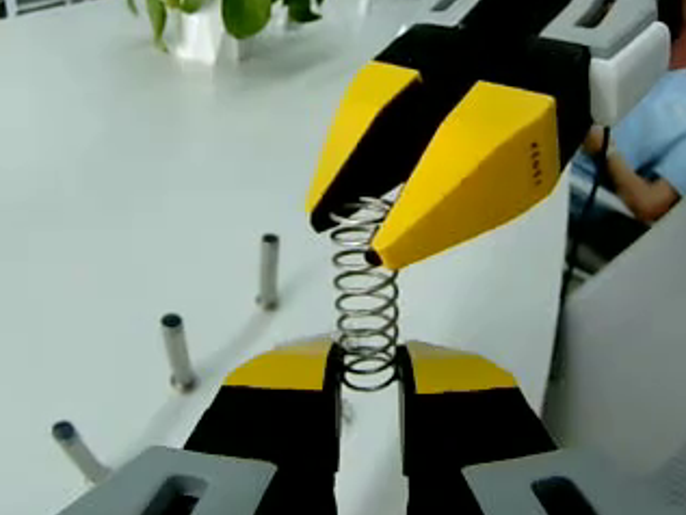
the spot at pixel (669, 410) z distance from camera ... 21.0cm.
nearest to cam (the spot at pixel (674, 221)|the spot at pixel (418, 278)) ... The spot at pixel (674, 221).
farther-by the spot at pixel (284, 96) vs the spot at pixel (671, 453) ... 40.6cm.
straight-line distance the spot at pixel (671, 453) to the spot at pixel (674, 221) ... 16.5cm.
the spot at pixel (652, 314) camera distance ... 25.8cm.
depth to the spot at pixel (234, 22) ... 56.2cm.
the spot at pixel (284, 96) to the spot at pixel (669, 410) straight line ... 57.2cm.
